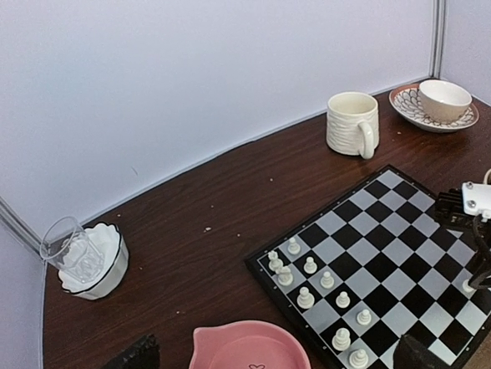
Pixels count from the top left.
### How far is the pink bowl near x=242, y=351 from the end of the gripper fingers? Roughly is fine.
Close to 9 in.

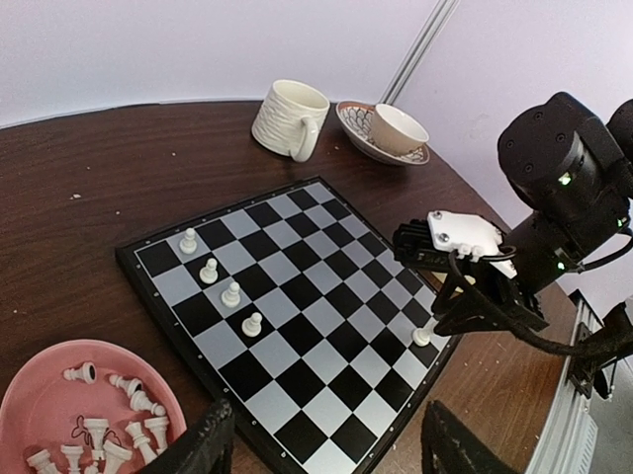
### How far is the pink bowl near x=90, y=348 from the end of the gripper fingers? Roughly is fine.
Close to 7 in.

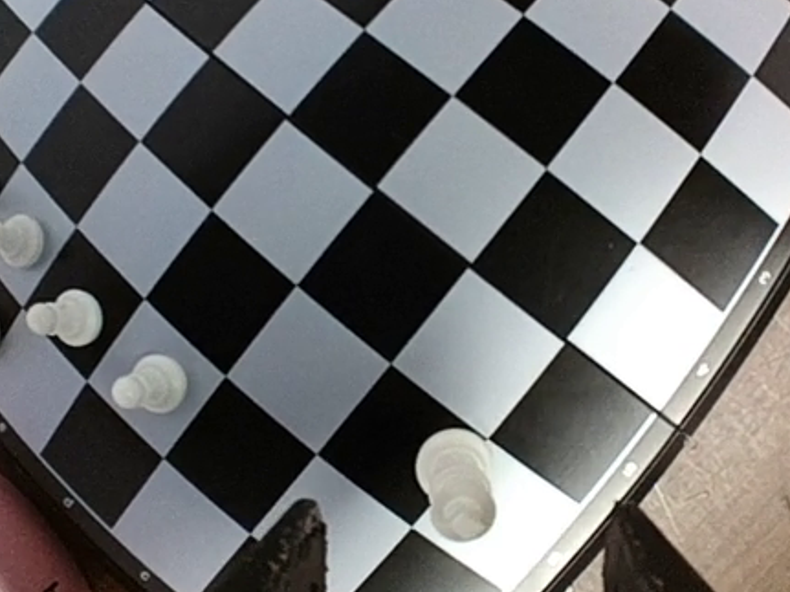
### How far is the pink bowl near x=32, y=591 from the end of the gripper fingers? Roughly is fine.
Close to 6 in.

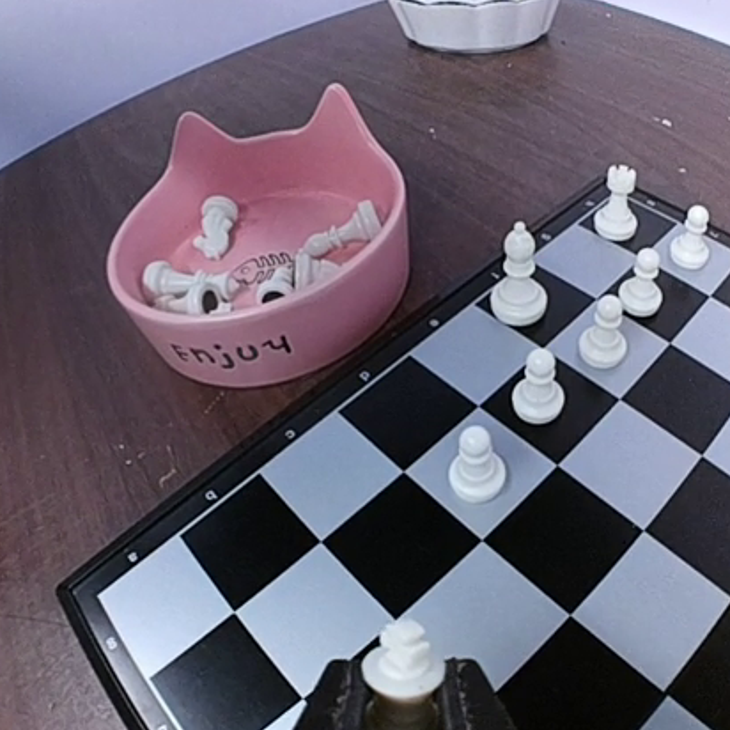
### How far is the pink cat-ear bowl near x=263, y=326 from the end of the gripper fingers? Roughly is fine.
Close to 5 in.

